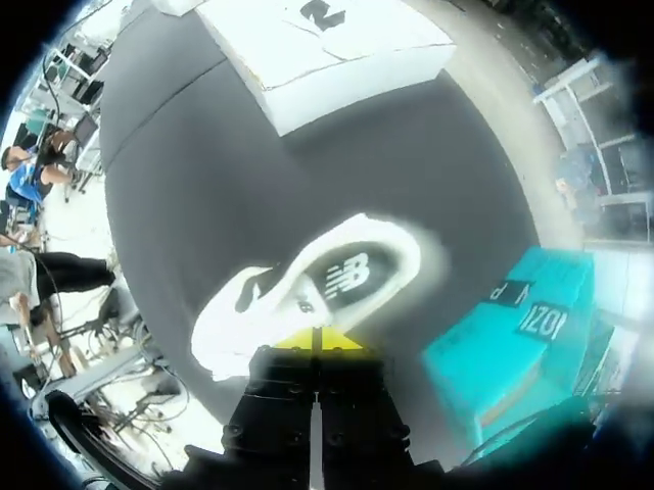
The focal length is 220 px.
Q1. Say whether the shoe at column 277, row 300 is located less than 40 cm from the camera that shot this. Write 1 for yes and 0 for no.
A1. 1

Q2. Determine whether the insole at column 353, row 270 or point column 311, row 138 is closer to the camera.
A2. insole at column 353, row 270

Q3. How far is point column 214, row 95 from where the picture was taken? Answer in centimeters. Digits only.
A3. 25.8

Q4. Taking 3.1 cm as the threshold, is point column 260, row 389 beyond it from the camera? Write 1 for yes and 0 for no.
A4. 1

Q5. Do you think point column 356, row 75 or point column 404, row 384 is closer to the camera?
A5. point column 356, row 75

